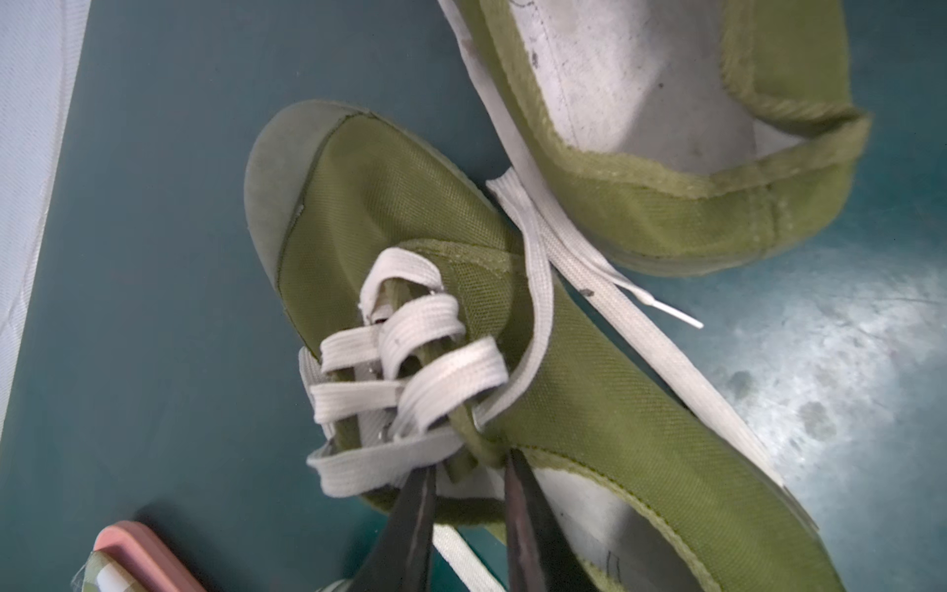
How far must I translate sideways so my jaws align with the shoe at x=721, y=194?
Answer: 60 millimeters to the right
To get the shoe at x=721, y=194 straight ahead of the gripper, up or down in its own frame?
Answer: up
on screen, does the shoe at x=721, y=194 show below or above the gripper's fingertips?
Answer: above
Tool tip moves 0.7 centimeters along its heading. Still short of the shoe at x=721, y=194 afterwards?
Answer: yes
